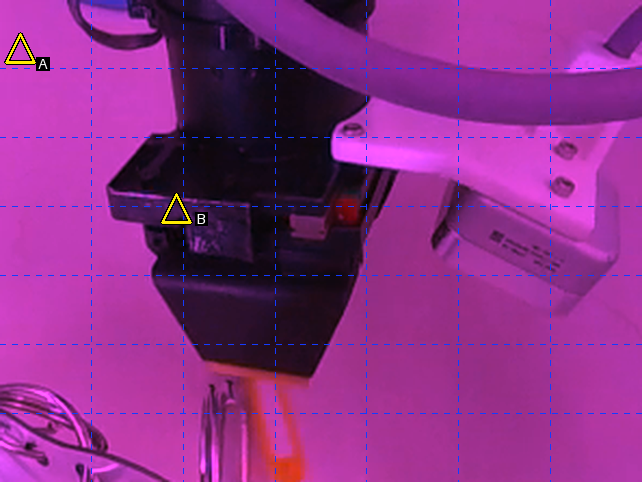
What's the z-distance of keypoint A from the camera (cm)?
Depth: 39.3 centimeters.
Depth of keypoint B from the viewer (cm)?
That's 22.1 centimeters.
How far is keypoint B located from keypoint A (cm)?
21.8 centimeters
